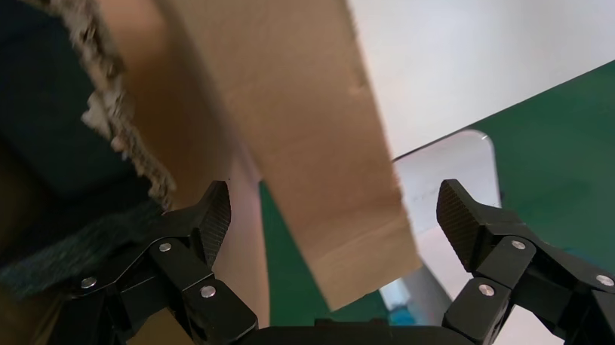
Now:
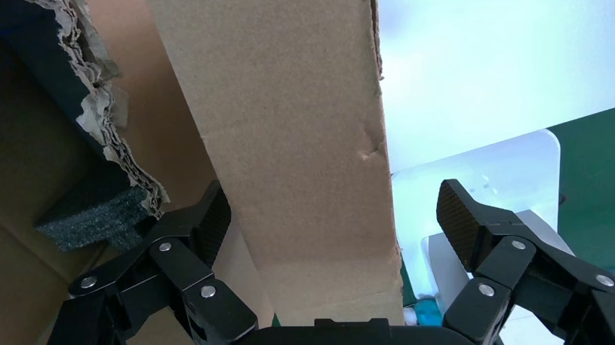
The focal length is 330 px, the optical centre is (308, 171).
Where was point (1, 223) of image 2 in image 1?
out of view
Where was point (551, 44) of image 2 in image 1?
[472, 47]
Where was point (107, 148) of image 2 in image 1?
[115, 140]
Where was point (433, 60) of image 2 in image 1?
[380, 67]
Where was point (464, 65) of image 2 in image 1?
[406, 69]
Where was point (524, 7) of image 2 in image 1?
[447, 19]
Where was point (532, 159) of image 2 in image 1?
[469, 161]
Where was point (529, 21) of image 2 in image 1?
[452, 30]
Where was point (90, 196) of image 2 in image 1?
[52, 233]
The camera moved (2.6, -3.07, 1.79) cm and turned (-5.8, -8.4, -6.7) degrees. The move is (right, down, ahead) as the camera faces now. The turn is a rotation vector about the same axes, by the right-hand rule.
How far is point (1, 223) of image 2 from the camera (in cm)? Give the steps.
Match in image 1: out of view, so can't triangulate
Depth ~ 35.3 cm
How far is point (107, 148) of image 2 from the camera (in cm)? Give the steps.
Match in image 1: (115, 140)
Lens distortion: small
With the camera's turn undone = (115, 140) rotated by (5.8, 8.4, 6.7) degrees = (179, 91)
Shift in x = 179 - 107 = 72 px
Pixels from centre = 179 - 308 = -129 px
Depth = (focal length * move right - pixels from centre * move ahead) / shift = (330 * 2.6 - (-129) * 1.79) / 72 = (858 - (-230.91)) / 72 = 1088.91 / 72 = 15.1 cm
